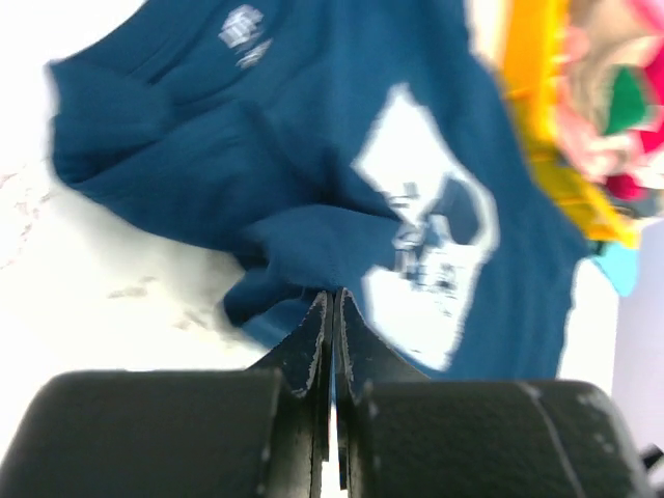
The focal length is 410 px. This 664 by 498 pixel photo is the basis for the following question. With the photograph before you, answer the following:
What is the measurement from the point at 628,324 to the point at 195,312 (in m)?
0.85

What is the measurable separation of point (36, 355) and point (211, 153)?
113 mm

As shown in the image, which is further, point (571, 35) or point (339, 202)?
point (571, 35)

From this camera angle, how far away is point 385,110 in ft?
0.99

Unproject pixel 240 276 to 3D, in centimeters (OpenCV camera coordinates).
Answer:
(-5.4, 1.4, 22.5)

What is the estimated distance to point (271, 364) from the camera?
82mm

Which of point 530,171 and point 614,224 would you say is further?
point 614,224

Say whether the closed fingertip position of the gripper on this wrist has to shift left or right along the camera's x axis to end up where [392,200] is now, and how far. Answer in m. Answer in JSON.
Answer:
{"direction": "right", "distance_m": 0.043}

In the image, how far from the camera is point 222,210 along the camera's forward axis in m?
0.20

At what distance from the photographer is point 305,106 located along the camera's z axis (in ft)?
0.81

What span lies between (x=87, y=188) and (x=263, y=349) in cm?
12.3

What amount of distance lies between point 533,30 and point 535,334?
0.34 meters

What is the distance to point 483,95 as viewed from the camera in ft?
1.17

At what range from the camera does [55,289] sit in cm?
16.7

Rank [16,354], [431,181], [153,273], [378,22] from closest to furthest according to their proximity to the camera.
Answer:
[16,354] → [153,273] → [378,22] → [431,181]

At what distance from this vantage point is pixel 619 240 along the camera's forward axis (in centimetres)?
57.6

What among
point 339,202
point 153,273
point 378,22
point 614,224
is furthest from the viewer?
point 614,224

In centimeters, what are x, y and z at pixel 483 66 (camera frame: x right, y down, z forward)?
(12.5, -15.8, 34.6)

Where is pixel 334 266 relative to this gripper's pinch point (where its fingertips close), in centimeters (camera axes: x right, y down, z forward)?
(0.0, -1.0, 7.1)

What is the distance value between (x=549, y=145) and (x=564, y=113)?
3.1 cm

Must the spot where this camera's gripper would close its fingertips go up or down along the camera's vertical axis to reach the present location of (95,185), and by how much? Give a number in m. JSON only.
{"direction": "up", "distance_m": 0.045}

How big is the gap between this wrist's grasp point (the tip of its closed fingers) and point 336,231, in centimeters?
8.8

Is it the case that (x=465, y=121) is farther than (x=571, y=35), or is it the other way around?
(x=571, y=35)

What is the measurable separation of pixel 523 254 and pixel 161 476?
47.9cm

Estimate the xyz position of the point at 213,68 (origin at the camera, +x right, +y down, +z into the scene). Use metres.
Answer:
(-0.064, -0.094, 0.209)

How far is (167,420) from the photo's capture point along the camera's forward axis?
31mm

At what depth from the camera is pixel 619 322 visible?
2.546ft
